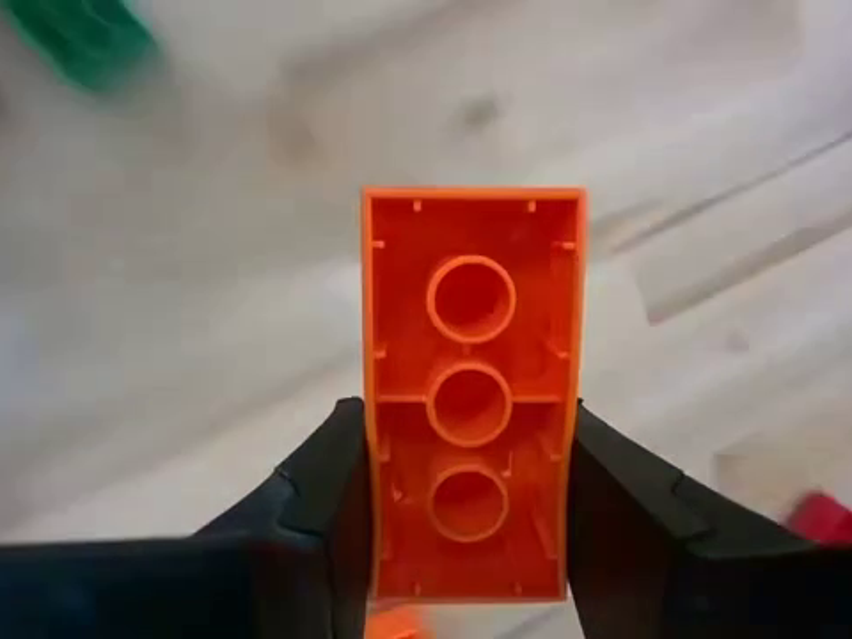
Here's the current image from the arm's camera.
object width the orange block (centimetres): 3.1
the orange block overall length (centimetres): 6.2
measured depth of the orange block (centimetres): 8.7
